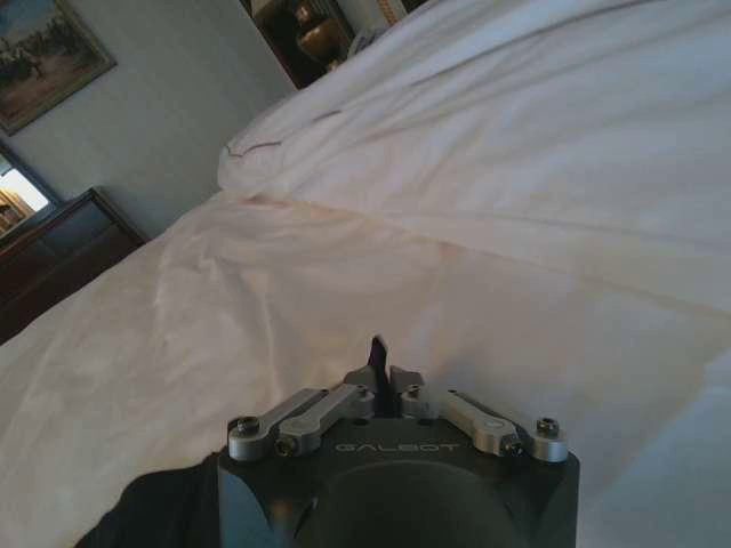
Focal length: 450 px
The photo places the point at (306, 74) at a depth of 3.048 m.
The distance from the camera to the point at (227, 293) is 0.516 m.
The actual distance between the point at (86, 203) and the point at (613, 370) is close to 2.831 m.
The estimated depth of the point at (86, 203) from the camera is 2.464 m.
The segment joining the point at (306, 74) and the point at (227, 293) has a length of 2.905 m.
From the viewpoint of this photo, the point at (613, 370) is 0.192 m away.
